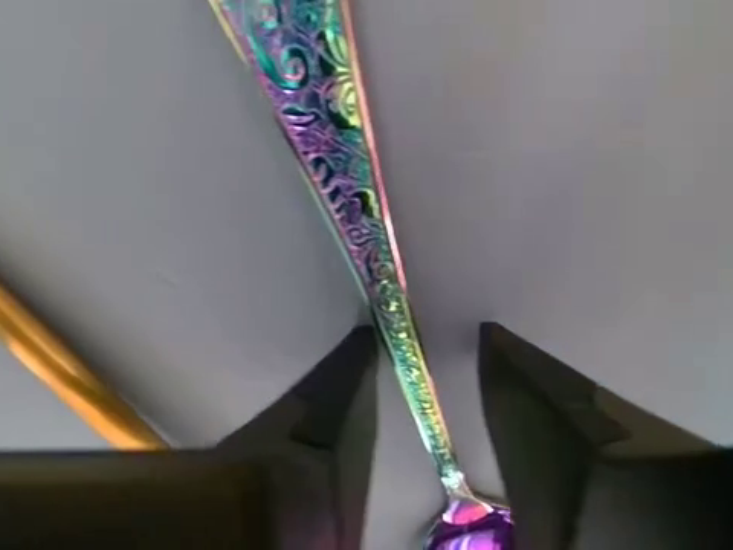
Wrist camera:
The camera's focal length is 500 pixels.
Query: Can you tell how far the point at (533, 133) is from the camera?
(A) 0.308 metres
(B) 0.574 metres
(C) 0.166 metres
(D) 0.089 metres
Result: D
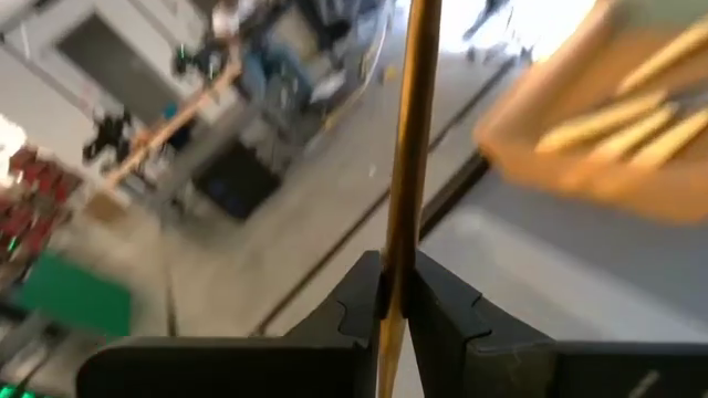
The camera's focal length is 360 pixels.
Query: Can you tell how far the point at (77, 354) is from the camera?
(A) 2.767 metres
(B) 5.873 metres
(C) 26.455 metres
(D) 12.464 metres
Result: A
